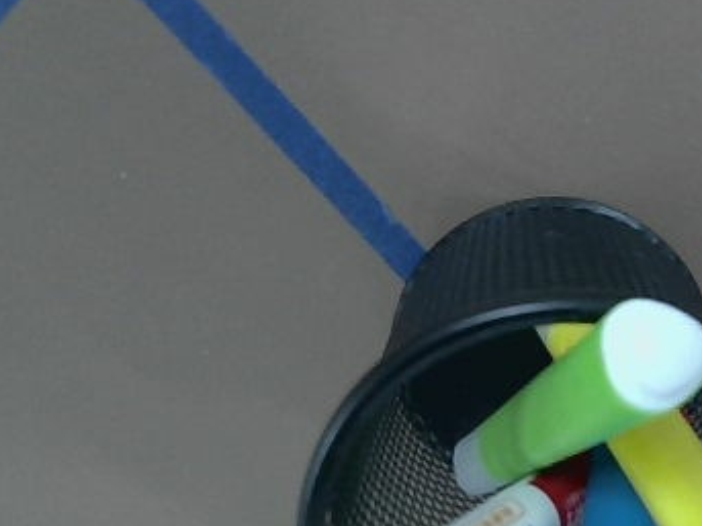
<question>How far off is the surface at [657, 74] from whoever took this picture (cm)?</question>
<answer>approx. 21.9 centimetres</answer>
<question>Which is nearer to the camera, would you say: the surface at [615, 467] or the surface at [9, 146]?</question>
<answer>the surface at [615, 467]</answer>
<question>Find the depth of the surface at [662, 457]. [cm]</question>
<answer>approx. 16.7 centimetres</answer>
<question>Guess how far the surface at [572, 451] is from the lens. [cm]</question>
<answer>approx. 16.1 centimetres</answer>
<question>Tell me the distance from the camera to the surface at [105, 459]. [cm]</question>
<answer>approx. 27.1 centimetres</answer>
<question>Report the depth value at the surface at [529, 455]. [cm]</question>
<answer>approx. 17.8 centimetres</answer>
<question>Quick check: how far is the surface at [615, 467] from the surface at [105, 459] (cm)?</question>
<answer>approx. 14.9 centimetres</answer>
